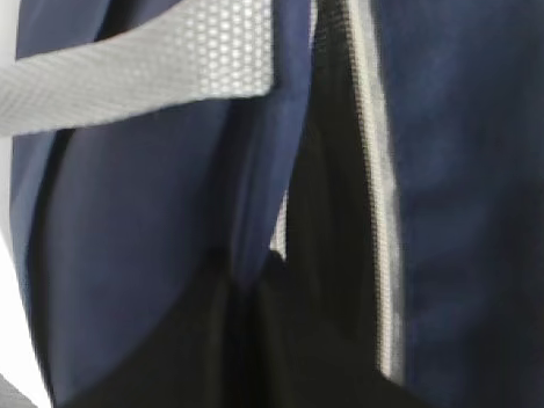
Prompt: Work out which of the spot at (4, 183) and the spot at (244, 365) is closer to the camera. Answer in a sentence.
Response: The spot at (244, 365) sits closer.

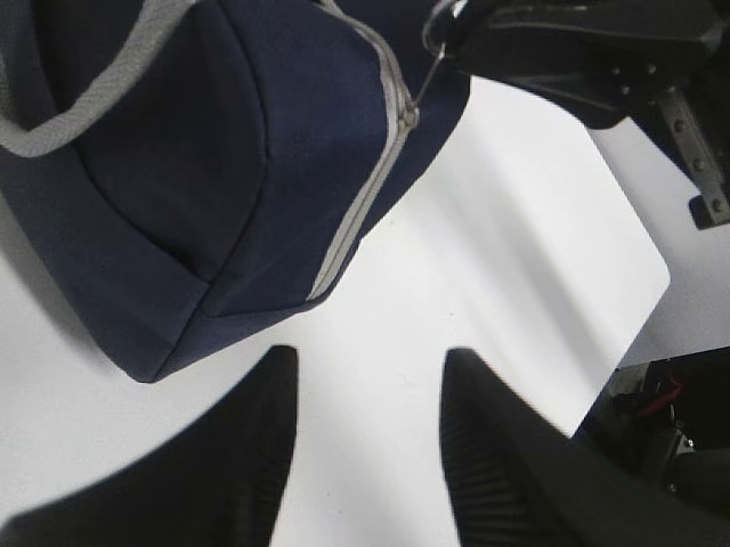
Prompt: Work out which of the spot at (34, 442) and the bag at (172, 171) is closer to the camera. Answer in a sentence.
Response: The bag at (172, 171) sits closer.

